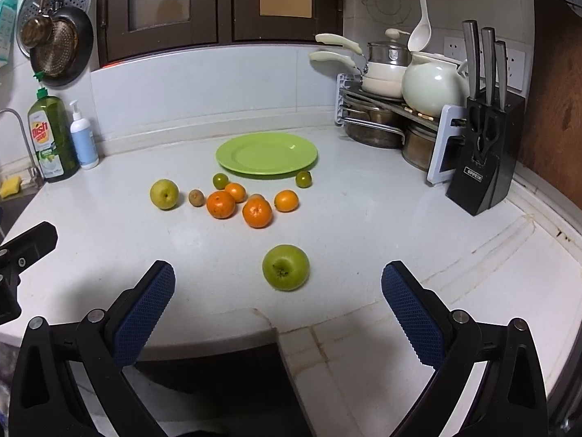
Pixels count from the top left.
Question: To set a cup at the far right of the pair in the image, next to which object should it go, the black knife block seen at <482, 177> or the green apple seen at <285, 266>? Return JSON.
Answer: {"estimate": "the black knife block"}

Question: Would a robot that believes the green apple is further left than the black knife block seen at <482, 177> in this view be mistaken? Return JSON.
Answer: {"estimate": "no"}

